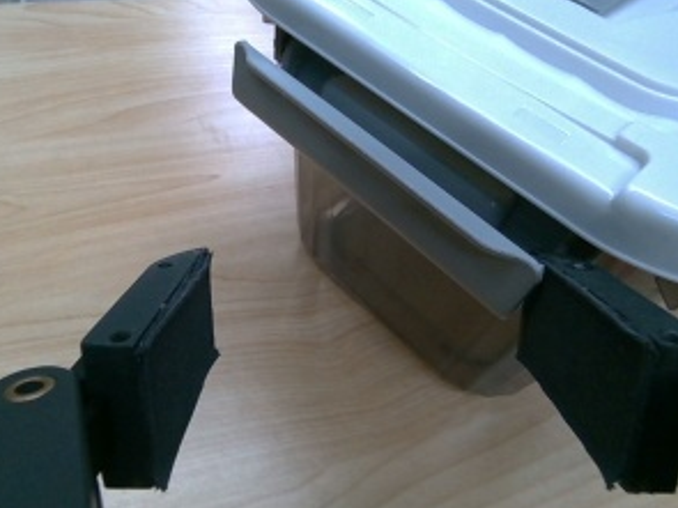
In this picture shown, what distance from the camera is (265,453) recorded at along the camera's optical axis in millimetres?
180

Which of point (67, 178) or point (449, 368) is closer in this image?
point (449, 368)

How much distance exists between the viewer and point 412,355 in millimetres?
212

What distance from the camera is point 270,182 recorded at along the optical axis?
0.260 metres

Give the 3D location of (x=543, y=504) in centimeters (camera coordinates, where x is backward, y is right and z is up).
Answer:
(-18.3, 7.5, -9.2)

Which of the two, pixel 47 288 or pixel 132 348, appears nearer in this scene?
pixel 132 348

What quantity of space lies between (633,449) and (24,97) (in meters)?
0.321

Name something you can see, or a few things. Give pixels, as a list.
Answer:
- glossy white lid (575, 83)
- grey latch (378, 187)

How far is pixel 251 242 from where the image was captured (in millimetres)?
235

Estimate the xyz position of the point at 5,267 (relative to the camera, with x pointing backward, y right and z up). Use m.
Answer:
(-0.210, -0.144, -0.006)

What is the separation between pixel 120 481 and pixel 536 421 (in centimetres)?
17.4

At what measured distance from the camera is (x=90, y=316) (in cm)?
20.2

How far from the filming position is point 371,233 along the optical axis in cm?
19.2

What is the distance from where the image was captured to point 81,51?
1.006ft

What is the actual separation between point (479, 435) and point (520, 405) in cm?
2.4

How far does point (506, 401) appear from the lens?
0.676ft

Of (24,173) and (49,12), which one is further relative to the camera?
(49,12)
